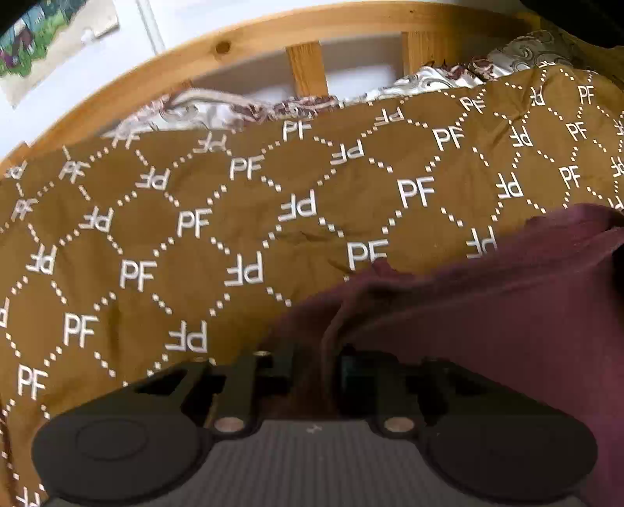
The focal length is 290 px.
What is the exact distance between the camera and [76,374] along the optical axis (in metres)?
0.16

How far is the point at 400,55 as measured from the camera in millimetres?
371

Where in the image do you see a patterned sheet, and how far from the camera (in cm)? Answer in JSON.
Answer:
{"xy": [203, 109], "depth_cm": 32.2}

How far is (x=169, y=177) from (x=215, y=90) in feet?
0.60

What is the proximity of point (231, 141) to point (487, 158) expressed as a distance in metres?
0.26

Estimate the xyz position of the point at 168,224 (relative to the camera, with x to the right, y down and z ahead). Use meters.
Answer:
(-0.139, -0.044, 0.246)

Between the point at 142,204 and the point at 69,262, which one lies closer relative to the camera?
the point at 69,262

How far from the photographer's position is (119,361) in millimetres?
181

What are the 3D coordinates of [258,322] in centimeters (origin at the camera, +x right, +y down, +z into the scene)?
(-4.4, 4.0, 21.9)

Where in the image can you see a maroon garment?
(487,312)

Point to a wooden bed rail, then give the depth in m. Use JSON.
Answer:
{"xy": [312, 51], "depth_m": 0.326}

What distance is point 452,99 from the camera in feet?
0.84

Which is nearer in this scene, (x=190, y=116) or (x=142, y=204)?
(x=142, y=204)

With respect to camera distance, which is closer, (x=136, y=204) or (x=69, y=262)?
(x=69, y=262)

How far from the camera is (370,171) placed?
0.799ft

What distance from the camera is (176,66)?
0.941 feet

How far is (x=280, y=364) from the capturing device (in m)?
0.10

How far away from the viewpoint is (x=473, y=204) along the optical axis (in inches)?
8.71

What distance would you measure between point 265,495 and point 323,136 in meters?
0.30

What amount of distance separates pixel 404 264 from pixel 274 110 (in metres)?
0.28
